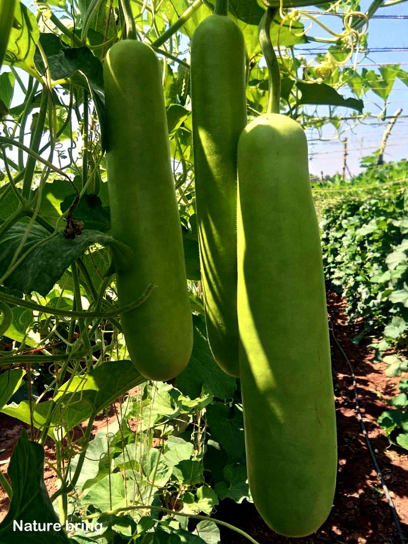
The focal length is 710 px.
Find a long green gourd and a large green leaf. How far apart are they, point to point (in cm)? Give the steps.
Long green gourd: pixel (283, 332), depth ≈ 65.4 cm
Large green leaf: pixel (103, 384), depth ≈ 98.3 cm
Offset across the image ≈ 23.6 cm
Depth offset = 98.3 − 65.4 = 32.9 cm
Total distance = √(offset across the image² + depth offset²) = √(23.6² + 32.9²) = 40.5 cm
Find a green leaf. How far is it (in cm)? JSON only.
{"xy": [74, 71], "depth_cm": 73.1}
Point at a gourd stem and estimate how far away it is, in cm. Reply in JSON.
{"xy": [271, 62], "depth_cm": 70.9}
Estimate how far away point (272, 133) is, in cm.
67.6
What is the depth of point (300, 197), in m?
0.673
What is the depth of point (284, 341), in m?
0.654
